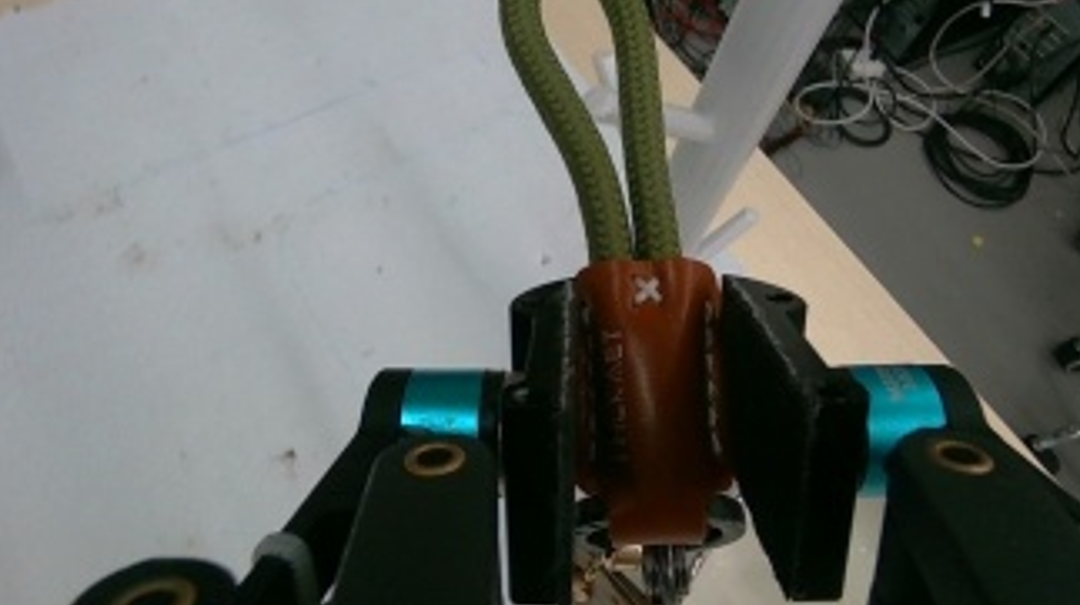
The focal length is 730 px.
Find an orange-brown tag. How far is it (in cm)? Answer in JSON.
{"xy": [650, 462], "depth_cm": 9.3}
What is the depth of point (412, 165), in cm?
39.5
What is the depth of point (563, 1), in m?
0.483
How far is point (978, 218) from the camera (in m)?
1.301
